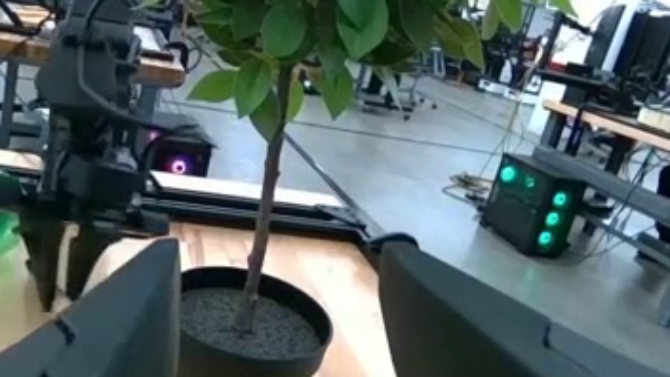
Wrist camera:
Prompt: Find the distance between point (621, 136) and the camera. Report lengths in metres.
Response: 3.83

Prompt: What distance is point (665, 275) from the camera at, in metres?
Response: 3.97

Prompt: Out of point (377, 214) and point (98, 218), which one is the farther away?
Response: point (377, 214)

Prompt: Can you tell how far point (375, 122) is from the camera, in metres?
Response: 5.78

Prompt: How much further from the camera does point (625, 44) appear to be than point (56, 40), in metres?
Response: 3.64

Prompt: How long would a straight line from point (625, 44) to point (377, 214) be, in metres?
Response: 1.90

